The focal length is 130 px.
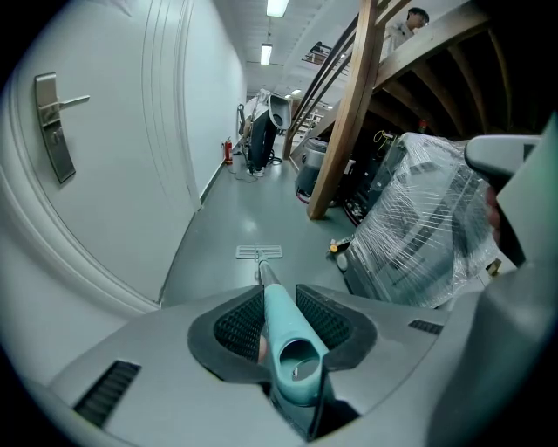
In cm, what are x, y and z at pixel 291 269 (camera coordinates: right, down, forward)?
(11.4, 41.8, 114.8)

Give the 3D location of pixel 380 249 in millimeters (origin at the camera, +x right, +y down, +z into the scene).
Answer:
(687, 177, 753)

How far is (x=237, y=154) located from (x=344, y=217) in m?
3.133

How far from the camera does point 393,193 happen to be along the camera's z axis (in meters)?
0.663

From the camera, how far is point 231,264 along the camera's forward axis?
1.092 meters

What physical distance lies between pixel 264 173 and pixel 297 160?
84.3cm

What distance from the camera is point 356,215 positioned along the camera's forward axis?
1712mm

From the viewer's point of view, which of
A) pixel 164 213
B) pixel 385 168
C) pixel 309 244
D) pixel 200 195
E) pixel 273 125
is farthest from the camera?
pixel 273 125

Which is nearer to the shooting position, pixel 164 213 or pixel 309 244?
pixel 164 213

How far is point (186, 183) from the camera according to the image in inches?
45.60

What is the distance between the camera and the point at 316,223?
1.645 m

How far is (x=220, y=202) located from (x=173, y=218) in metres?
0.740

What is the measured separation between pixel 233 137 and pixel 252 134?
1.728 meters

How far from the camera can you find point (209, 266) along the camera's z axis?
1.030 meters

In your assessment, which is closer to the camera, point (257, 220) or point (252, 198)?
point (257, 220)

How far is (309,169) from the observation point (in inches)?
64.99

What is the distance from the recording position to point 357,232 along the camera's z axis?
993mm
